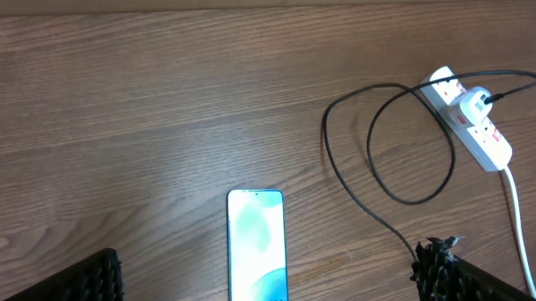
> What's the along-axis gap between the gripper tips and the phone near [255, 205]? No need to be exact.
Roughly 0.25 metres ahead of the tips.
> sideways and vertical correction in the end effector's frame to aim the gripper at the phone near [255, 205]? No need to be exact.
You'd move 0.01 metres left and 0.15 metres down.
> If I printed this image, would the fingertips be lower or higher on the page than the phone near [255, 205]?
In the image, the fingertips appear lower than the phone near [255, 205].
